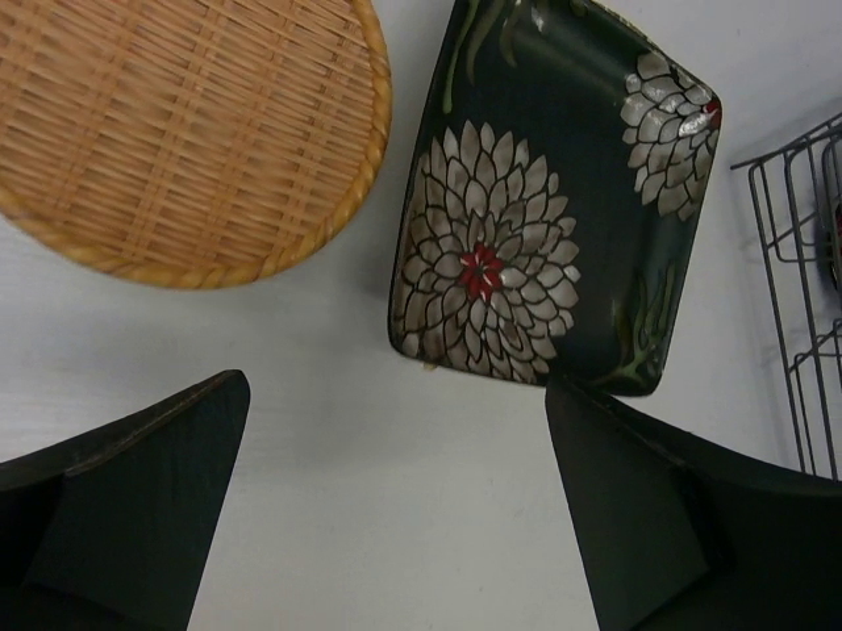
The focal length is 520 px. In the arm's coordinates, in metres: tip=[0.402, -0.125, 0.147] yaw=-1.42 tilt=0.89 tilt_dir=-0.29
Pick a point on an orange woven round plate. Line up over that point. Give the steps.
Orange woven round plate: pixel (191, 143)
Where the gripper would land: (292, 334)
Gap right in the image ≈ -0.044 m
Gap up in the image ≈ 0.087 m
Image right, in the arm's axes = (cos(yaw), sin(yaw)) = (cos(-1.42), sin(-1.42)) = (0.150, -0.989)
Image up, in the arm's axes = (-sin(yaw), cos(yaw)) = (0.989, 0.150)
Move = gap right · image right + gap up · image up = -0.044 · (0.150, -0.989) + 0.087 · (0.989, 0.150) = (0.079, 0.057) m
New position = tip + move = (0.402, -0.125) + (0.079, 0.057) = (0.481, -0.068) m
Length of the move = √(0.079² + 0.057²) = 0.097 m
Lined up before the move (within 0.02 m)? 0.097 ≥ 0.02, so no
